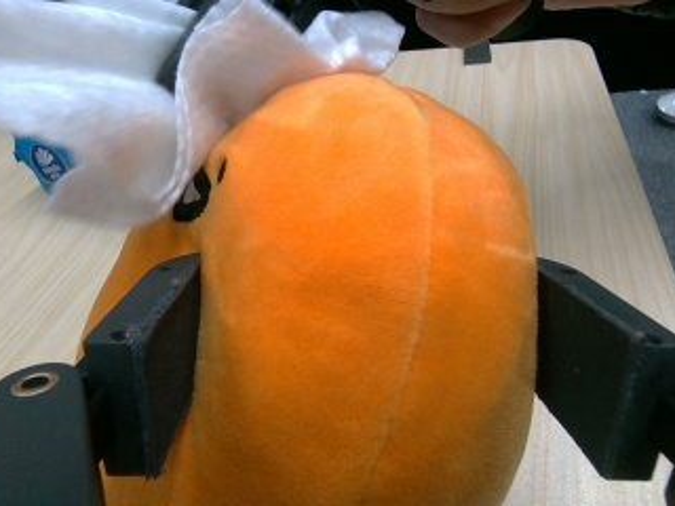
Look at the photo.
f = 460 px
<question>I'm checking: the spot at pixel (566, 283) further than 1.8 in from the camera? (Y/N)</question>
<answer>Y.</answer>
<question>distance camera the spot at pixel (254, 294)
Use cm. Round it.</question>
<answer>It's roughly 7 cm from the lens.</answer>
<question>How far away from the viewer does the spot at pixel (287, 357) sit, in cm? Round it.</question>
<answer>7 cm, roughly.</answer>
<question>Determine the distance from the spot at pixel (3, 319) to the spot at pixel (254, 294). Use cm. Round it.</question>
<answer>They're about 24 cm apart.</answer>
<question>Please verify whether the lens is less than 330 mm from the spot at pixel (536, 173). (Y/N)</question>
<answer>Y.</answer>
